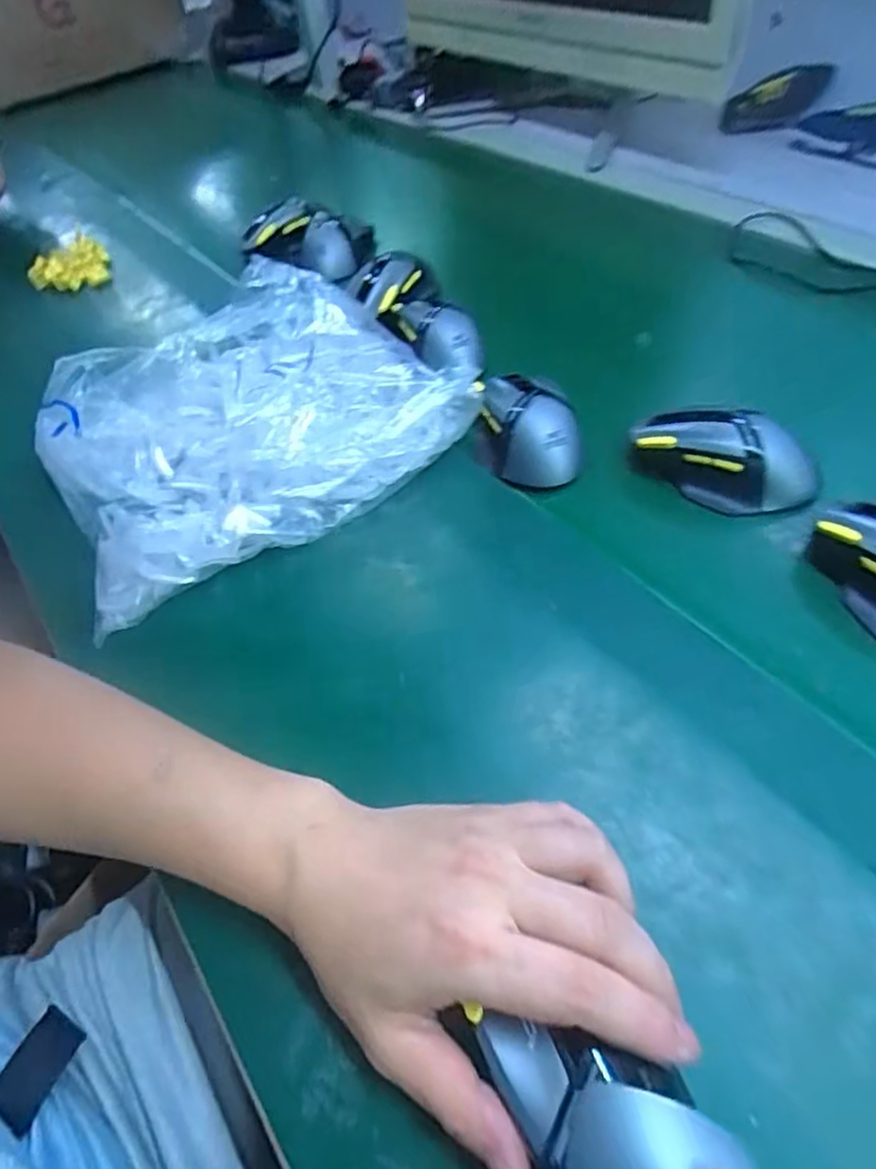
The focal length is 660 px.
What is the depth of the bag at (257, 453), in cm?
49.1
